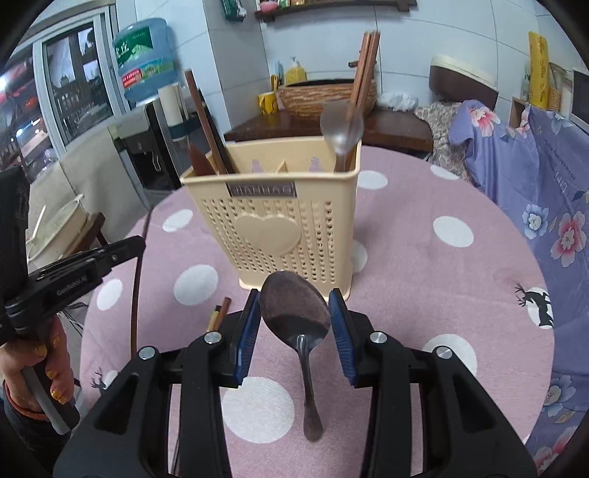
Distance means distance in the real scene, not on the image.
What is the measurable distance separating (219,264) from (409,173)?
0.402 metres

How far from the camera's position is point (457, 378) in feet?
0.159

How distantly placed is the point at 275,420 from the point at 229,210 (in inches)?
7.57

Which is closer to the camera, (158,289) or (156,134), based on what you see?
(158,289)

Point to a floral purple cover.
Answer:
(534, 191)

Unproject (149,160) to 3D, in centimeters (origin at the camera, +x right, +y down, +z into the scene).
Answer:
(-71.5, -37.8, 89.7)

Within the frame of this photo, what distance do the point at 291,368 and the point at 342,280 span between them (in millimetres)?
101

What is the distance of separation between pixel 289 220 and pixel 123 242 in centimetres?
14.7

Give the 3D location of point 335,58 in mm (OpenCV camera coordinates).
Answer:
(196, -872, 832)

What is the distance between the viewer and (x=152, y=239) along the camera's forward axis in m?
0.380

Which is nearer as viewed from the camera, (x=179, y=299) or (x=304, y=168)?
(x=304, y=168)

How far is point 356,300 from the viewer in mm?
238

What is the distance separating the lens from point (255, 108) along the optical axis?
3.256 feet

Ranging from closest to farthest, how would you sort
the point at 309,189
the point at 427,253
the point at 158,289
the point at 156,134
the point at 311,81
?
the point at 309,189 < the point at 427,253 < the point at 158,289 < the point at 156,134 < the point at 311,81

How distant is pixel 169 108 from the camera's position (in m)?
0.661

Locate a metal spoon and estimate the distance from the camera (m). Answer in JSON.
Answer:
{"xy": [296, 320], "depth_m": 0.117}

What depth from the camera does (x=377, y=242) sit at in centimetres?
29.5

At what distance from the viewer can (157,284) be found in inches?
11.61

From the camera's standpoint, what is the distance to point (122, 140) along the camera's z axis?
78.6 centimetres
